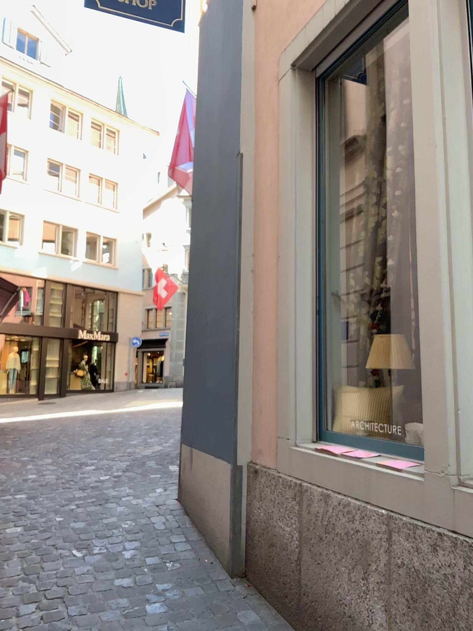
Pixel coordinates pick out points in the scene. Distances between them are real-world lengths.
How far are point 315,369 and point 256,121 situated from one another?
61.0 inches

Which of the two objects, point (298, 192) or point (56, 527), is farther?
point (56, 527)

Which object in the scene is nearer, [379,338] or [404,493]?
[404,493]

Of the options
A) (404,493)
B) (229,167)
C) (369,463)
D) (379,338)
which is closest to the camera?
(404,493)

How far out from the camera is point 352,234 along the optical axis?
9.77 ft

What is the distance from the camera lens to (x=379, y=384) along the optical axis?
2670 mm

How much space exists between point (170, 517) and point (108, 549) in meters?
0.60

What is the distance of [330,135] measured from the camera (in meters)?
2.91

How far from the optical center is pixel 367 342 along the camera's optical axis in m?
2.85

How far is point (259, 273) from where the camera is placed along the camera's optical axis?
3047mm

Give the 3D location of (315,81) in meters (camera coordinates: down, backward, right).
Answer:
(-1.27, -2.91, 0.43)

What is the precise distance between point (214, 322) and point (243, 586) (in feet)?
5.12

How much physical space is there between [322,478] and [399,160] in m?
1.66

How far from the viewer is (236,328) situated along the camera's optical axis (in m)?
3.16

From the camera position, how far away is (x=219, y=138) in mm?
3684

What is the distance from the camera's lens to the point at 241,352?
3092 millimetres

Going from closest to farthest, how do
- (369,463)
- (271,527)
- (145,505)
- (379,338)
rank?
(369,463) → (379,338) → (271,527) → (145,505)

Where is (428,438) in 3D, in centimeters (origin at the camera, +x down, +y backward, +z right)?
(42, -178, 64)

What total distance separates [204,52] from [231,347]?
2.38 metres

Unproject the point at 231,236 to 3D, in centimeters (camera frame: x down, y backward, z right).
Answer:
(-49, -337, -4)

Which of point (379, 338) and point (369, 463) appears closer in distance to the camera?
point (369, 463)

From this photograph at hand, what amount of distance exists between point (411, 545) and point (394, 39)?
231 centimetres

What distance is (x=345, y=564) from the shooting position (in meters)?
2.11
